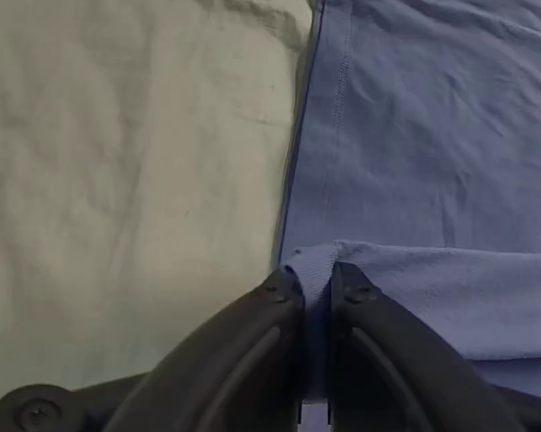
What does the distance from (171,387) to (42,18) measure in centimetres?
25.7

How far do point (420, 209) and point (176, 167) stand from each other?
4.93 inches

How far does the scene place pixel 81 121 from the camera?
7.71 inches

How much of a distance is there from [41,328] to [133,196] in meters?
0.09

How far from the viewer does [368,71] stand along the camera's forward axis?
0.20 meters

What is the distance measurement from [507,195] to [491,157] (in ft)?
0.08

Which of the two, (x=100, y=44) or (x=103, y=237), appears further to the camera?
(x=100, y=44)

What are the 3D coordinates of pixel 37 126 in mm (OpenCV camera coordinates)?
(-137, -42, 194)

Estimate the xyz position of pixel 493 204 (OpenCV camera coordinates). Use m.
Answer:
(0.121, -0.001, 0.186)

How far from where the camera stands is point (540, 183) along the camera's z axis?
0.623 ft

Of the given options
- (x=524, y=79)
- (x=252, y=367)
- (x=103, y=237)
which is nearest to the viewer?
(x=252, y=367)

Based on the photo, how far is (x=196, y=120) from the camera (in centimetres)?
19.7

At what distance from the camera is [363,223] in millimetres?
184

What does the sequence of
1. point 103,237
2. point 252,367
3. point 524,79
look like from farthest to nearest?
1. point 524,79
2. point 103,237
3. point 252,367

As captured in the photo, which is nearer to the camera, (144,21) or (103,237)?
(103,237)

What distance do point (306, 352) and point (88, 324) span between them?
0.400ft

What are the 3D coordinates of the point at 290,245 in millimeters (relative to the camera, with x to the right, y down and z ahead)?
(9, 14, 183)

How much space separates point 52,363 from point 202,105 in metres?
0.16

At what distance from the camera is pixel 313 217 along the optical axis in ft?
0.61

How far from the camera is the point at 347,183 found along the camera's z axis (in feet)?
0.62

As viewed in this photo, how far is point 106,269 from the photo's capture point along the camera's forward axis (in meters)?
0.18

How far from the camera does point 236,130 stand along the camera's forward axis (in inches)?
7.71
